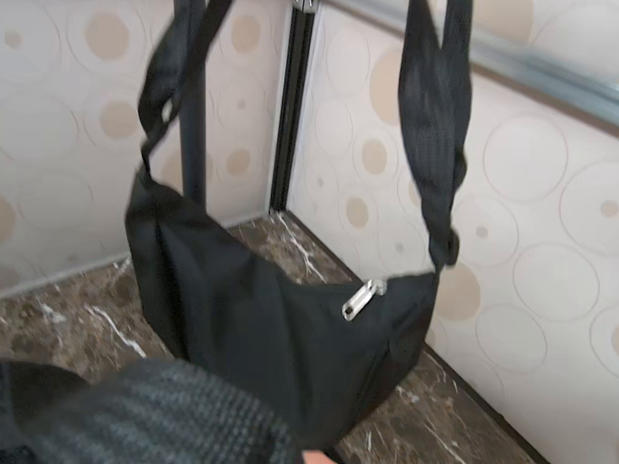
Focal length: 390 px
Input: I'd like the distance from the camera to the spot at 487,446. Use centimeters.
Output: 55.3 cm.
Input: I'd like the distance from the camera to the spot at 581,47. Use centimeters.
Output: 44.4 cm.
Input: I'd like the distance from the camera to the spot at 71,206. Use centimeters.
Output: 64.5 cm.
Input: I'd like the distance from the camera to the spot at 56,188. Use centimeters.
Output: 61.6 cm.
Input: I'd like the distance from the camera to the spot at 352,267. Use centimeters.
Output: 81.8 cm.
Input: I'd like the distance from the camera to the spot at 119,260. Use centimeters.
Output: 73.0 cm.
